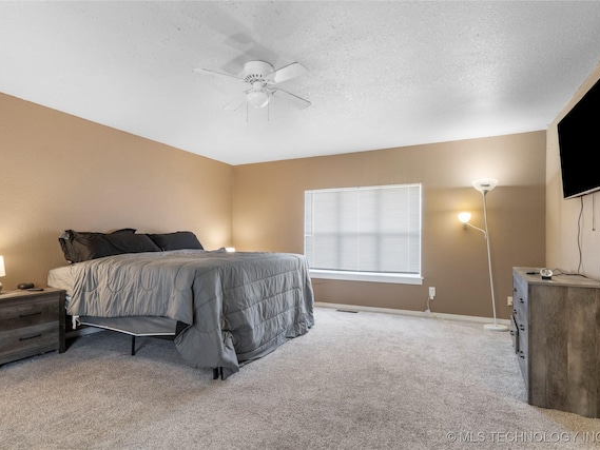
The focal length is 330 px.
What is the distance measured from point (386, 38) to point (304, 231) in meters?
3.50

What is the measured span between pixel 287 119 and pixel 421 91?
1.38 m

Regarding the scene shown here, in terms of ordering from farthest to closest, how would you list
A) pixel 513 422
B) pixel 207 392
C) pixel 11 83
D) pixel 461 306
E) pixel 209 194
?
1. pixel 209 194
2. pixel 461 306
3. pixel 11 83
4. pixel 207 392
5. pixel 513 422

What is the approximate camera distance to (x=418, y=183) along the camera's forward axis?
14.7ft

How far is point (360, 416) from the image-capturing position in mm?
1949

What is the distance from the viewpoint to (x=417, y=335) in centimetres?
351

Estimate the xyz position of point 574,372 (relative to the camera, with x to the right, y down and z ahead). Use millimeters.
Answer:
(1665, 896, 1976)

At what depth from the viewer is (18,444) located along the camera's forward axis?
5.56ft

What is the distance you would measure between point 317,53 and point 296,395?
234 centimetres

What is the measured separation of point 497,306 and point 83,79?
4.92 m

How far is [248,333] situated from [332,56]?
7.31 feet

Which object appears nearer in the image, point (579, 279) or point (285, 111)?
point (579, 279)

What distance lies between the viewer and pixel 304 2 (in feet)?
5.75

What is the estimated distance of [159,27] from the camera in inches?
78.8

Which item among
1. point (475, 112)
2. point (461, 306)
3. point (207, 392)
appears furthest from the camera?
point (461, 306)

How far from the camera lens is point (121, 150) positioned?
398 cm

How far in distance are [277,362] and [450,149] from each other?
3411mm

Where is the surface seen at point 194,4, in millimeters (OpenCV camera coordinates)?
(-577, -1207, 1792)

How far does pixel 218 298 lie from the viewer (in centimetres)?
245

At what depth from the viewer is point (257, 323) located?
287cm

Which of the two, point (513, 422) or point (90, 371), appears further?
point (90, 371)

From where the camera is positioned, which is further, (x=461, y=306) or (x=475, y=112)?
(x=461, y=306)

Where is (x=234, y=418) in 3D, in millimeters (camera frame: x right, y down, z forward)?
(-384, 1140, 1924)
